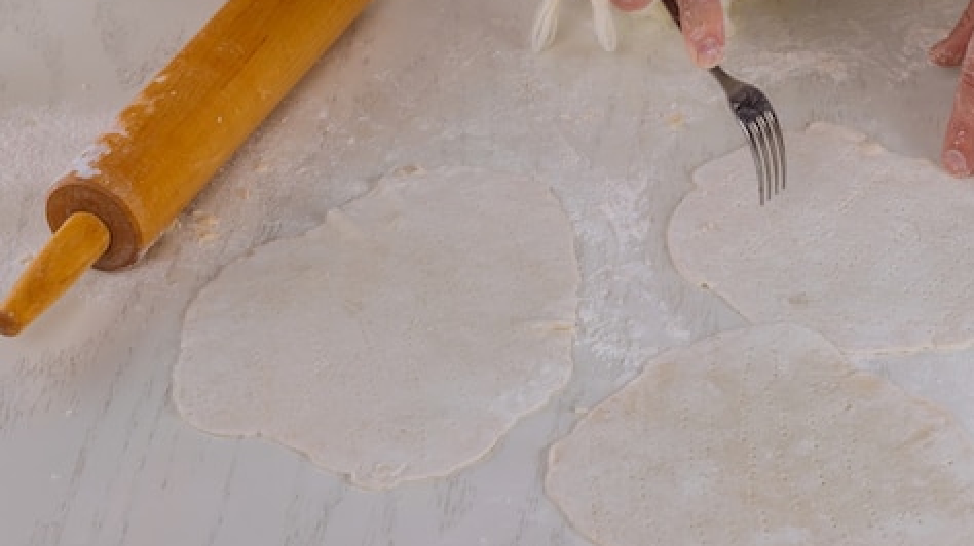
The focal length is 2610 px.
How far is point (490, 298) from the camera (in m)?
1.272
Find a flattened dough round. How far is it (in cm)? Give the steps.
Pixel: (391, 327)
Endpoints: (177, 405), (572, 261)
Size in the image = sqrt((572 - 177)**2 + (405 - 261)**2) = 420 px
True size ~ 20.2 cm
Distance = focal length * true size / size in the image = 2610 * 20.2 / 420 = 125.5 cm
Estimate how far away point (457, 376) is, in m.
1.231
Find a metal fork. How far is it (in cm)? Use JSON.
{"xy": [746, 115], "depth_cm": 132.0}
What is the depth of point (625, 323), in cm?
125.9
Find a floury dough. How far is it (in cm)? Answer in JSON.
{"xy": [874, 247], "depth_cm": 128.2}
